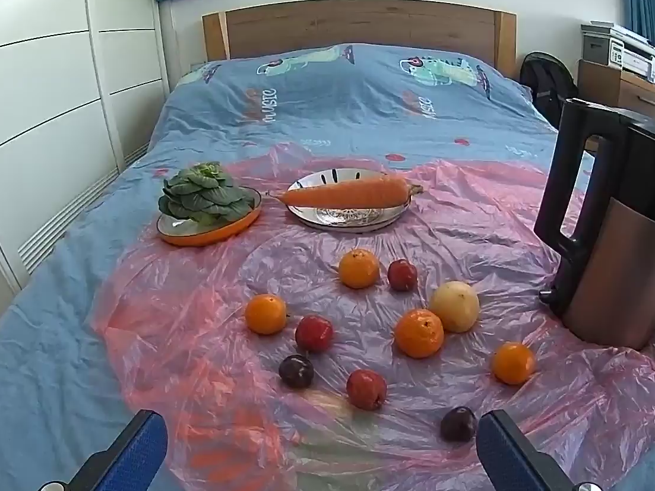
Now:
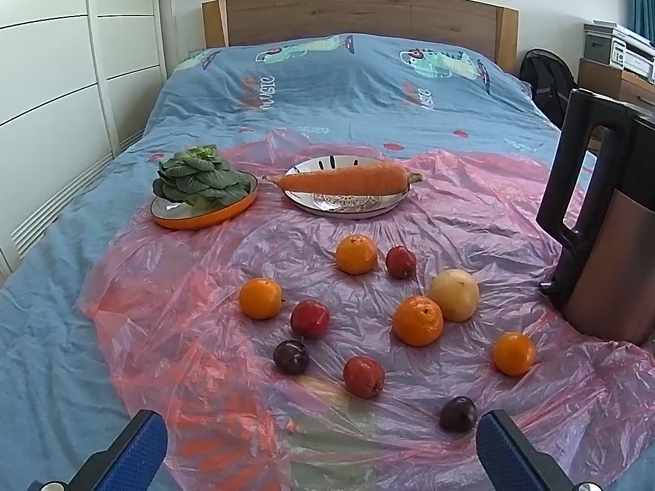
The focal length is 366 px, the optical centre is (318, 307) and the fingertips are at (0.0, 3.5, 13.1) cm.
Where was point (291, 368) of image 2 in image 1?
[296, 382]
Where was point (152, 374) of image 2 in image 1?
[162, 389]
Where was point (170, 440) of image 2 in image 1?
[178, 450]
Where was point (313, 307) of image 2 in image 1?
[317, 322]
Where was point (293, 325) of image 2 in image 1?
[298, 340]
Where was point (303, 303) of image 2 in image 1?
[307, 318]
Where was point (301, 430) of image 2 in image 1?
[307, 441]
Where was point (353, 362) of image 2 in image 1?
[355, 375]
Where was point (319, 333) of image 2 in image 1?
[323, 347]
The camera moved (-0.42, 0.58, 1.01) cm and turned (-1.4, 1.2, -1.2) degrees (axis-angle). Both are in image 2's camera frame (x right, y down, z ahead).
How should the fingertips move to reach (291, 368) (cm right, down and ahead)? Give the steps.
In image 1: (296, 382)
Lens distortion: small
Corrected for the turn = (296, 382) rotated by (1.4, -1.2, 1.2) degrees = (287, 372)
Disparity in x = 287 - 291 = -4 px, too small to triangulate
Estimated depth ~ 29.5 cm
Right of the camera = (x - centre x) * depth / focal length = (291 - 318) * 29.5 / 366 = -2.2 cm
Down from the camera = (y - centre y) * depth / focal length = (368 - 307) * 29.5 / 366 = 4.9 cm
Offset = (right, down, depth) - fingertips = (-2.2, 4.9, 29.5) - (0.0, 3.5, 13.1) = (-2.2, 1.4, 16.4) cm
Between the fingers? no
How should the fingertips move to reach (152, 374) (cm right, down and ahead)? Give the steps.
In image 1: (162, 389)
Lens distortion: too large to triangulate
Estimated depth ~ 28.4 cm
Right of the camera ~ -14.1 cm
Down from the camera ~ 5.6 cm
Offset = (right, down, depth) - fingertips = (-14.1, 5.6, 28.4) - (0.0, 3.5, 13.1) = (-14.1, 2.1, 15.3) cm
Between the fingers? no
